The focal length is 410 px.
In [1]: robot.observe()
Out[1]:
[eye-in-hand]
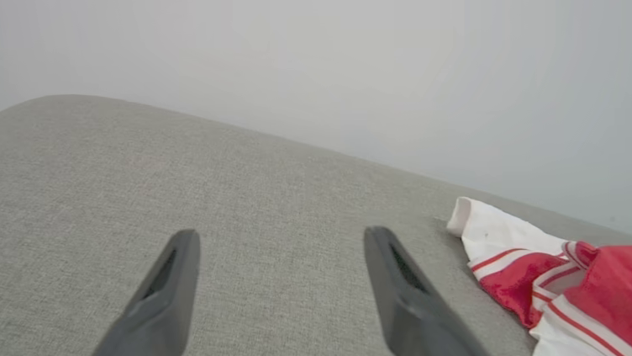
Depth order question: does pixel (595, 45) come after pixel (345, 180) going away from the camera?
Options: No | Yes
Yes
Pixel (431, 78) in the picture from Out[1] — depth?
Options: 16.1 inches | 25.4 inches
25.4 inches
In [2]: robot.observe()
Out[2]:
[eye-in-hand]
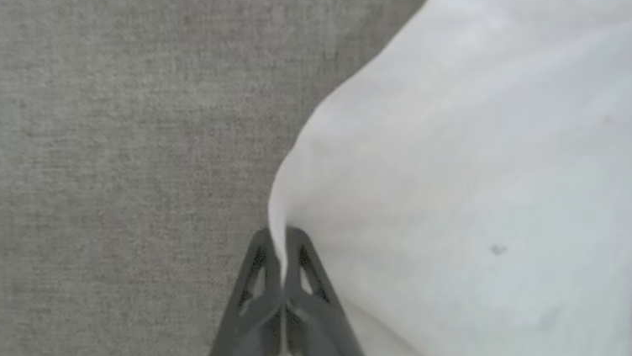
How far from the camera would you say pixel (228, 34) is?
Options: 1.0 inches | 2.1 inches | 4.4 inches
4.4 inches
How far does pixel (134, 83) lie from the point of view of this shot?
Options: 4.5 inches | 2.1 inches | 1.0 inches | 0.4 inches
4.5 inches
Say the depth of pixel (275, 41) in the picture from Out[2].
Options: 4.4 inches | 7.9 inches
4.4 inches
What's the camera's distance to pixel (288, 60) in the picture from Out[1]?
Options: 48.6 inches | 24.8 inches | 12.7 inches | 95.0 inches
24.8 inches
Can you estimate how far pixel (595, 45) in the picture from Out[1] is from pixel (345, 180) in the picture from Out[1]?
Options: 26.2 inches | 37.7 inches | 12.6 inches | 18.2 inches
18.2 inches
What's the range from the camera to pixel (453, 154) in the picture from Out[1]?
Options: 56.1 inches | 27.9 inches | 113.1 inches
27.9 inches
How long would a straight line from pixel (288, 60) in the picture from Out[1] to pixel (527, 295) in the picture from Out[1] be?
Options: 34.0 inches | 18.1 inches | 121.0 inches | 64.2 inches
18.1 inches
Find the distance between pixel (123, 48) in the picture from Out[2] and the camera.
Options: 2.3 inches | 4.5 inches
4.5 inches
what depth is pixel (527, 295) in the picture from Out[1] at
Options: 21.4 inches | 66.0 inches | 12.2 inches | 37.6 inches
12.2 inches
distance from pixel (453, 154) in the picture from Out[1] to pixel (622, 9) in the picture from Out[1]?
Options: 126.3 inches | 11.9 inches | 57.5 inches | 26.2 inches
11.9 inches
